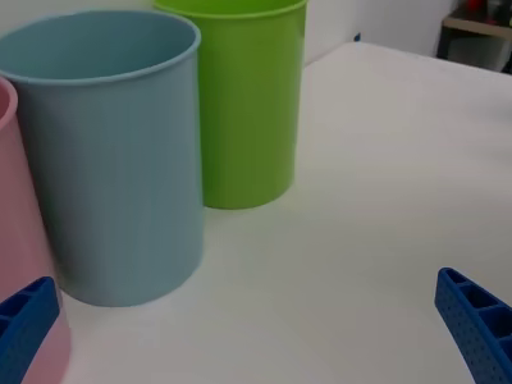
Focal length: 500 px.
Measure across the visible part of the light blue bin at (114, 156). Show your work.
Physical size: about 26.7 cm
Edge pixels: (94, 10), (98, 306)
Size in pixels = sqrt((98 - 94)^2 + (306 - 10)^2) = 296 px
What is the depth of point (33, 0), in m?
0.443
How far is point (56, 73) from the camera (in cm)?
44.9
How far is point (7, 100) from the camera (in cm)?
32.0
